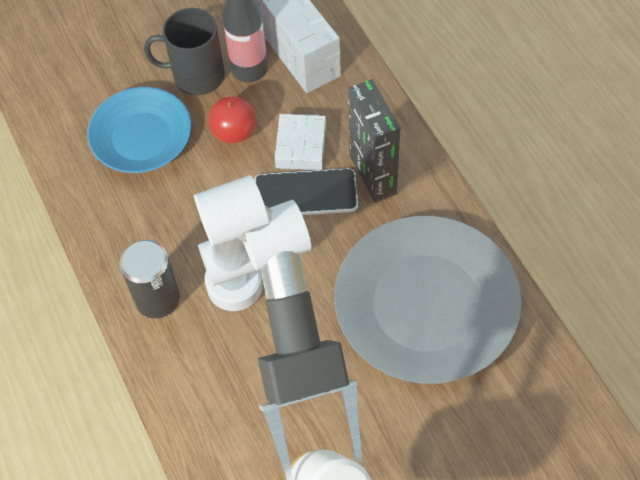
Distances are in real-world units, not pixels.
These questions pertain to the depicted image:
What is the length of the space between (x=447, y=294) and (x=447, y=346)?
0.081m

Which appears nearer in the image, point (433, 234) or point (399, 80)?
point (433, 234)

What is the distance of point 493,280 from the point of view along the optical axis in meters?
1.604

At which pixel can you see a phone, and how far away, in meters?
(311, 190), 1.692 meters

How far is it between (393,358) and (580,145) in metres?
1.196

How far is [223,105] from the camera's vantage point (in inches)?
67.05

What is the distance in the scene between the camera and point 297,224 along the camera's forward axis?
1.256 m

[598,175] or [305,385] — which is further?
[598,175]

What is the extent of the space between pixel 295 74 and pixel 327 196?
23.3cm

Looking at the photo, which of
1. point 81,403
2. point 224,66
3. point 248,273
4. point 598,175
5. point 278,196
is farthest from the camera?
point 598,175

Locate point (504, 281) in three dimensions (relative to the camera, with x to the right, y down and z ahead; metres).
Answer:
(0.263, 0.059, 1.596)

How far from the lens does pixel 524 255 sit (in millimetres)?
2435

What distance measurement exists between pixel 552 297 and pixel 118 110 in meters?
1.070

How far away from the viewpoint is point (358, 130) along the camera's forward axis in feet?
5.288

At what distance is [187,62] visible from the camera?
67.80 inches

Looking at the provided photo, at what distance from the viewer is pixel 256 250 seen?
4.100 feet

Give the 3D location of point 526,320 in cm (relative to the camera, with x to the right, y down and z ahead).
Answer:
(29.3, 11.4, 158.5)

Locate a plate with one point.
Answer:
(427, 299)

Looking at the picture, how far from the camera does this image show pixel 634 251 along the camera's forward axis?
243.0 cm
